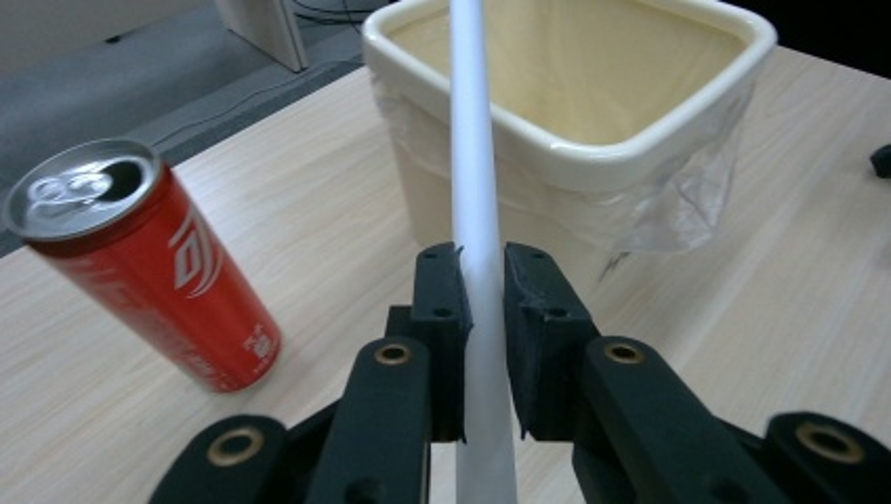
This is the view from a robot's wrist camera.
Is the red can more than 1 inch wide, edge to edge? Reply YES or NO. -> YES
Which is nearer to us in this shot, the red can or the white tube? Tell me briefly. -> I'd say the white tube.
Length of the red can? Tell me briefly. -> Around 5.8 inches, longest side.
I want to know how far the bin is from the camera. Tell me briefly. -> The depth is 11.5 inches.
